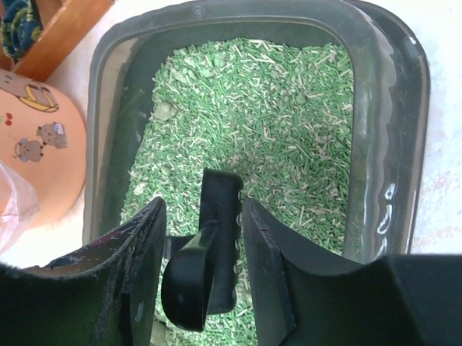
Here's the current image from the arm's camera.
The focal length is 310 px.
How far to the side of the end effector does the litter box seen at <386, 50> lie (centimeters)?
8.7 cm right.
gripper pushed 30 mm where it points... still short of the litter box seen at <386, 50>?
Yes.
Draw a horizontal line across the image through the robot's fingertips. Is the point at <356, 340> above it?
No.
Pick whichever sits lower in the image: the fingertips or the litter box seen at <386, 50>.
The fingertips.
